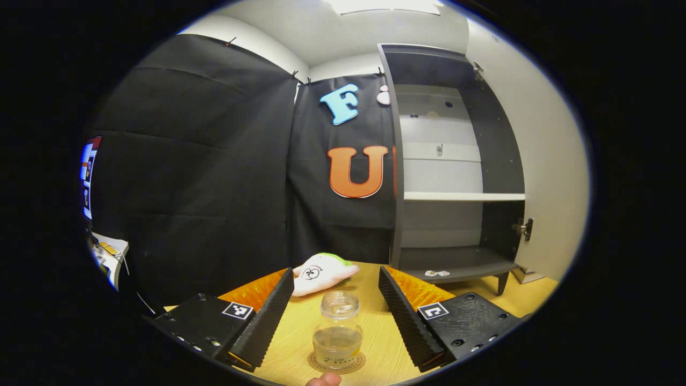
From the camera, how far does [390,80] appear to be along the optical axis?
1.083 feet

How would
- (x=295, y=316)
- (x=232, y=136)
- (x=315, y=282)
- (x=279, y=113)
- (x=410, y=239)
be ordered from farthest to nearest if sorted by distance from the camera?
(x=279, y=113)
(x=232, y=136)
(x=410, y=239)
(x=315, y=282)
(x=295, y=316)

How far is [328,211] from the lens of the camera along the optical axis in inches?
32.66

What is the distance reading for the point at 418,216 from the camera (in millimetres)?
523

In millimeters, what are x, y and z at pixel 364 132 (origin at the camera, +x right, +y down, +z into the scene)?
(117, -362, 829)

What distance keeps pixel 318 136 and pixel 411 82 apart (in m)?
0.594

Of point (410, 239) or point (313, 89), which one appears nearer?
point (410, 239)

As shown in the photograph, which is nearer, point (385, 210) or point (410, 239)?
point (410, 239)

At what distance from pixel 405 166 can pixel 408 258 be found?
352mm

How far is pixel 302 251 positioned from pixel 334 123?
2.721ft

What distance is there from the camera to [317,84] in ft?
3.159

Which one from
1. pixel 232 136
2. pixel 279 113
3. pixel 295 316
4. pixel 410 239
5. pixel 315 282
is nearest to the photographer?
pixel 295 316

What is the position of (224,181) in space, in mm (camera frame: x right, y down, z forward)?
(-524, -66, 639)

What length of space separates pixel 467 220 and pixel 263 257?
36.29 inches

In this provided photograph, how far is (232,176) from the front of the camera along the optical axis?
663mm

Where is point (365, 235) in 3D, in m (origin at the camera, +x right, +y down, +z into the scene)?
(0.108, 0.212, 0.753)

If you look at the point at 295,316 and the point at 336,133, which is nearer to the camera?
the point at 295,316

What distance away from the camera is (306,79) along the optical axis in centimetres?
101.1

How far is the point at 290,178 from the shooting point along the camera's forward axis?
880 millimetres

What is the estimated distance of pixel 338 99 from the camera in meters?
0.904

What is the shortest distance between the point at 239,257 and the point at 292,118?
0.932 m

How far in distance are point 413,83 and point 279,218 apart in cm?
100.1

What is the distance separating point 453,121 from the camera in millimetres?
525
